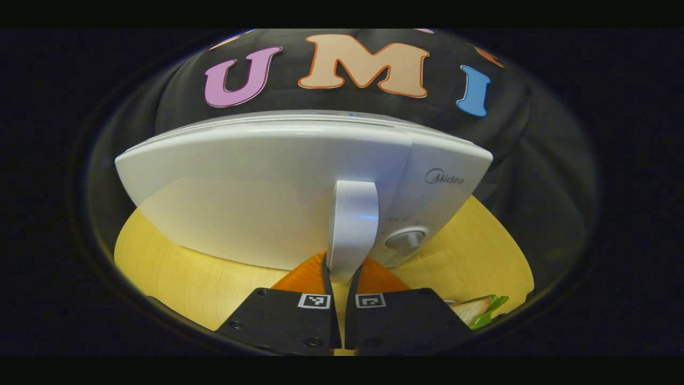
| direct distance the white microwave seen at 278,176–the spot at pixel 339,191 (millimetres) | 39 |
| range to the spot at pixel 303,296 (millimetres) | 74 |
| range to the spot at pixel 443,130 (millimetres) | 451 |
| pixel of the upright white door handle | 352,219 |
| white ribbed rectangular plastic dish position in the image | no white ribbed rectangular plastic dish in this image |
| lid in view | no |
